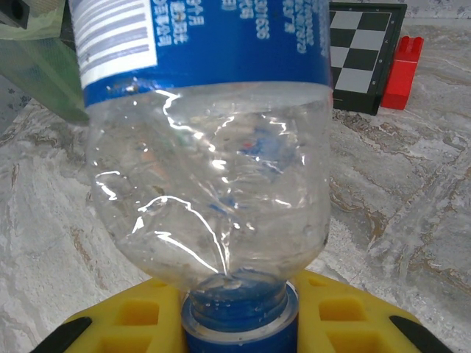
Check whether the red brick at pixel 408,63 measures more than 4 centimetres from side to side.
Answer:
no
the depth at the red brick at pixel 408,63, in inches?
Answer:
15.3 inches, roughly.
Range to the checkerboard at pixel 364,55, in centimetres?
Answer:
The checkerboard at pixel 364,55 sits about 39.9 centimetres away.
